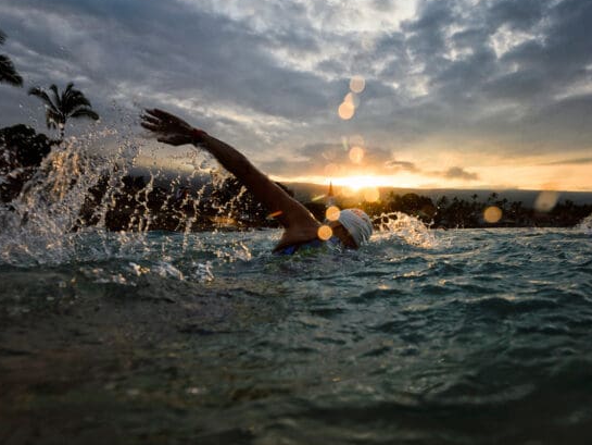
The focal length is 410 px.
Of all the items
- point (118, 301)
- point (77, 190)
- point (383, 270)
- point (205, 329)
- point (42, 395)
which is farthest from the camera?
point (77, 190)

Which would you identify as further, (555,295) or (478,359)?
(555,295)

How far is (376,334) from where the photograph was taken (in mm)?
3059

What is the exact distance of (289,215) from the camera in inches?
227

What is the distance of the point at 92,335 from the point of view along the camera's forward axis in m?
2.72

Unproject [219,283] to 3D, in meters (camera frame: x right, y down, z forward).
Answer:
(-0.89, 0.72, 4.76)

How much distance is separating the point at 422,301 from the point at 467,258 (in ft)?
12.2

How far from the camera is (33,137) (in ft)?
112

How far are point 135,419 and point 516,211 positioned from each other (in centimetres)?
8723

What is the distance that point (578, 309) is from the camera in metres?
3.54

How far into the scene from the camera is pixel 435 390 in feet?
6.84

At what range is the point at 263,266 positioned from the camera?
19.8 feet

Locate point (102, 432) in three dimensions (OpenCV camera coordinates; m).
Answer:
(-0.77, 0.83, 1.59)

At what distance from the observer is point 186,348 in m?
2.59

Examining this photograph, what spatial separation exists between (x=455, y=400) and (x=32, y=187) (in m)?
7.08

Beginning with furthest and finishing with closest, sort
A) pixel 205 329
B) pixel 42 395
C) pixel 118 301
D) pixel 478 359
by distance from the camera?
1. pixel 118 301
2. pixel 205 329
3. pixel 478 359
4. pixel 42 395

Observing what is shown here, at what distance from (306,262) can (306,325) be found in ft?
9.22

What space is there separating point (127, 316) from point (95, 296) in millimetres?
688

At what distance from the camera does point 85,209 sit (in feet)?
71.2

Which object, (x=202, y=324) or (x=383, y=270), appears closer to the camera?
(x=202, y=324)

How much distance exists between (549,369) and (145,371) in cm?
232

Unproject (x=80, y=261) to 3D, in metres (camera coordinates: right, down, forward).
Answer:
(-2.82, 0.53, 5.38)
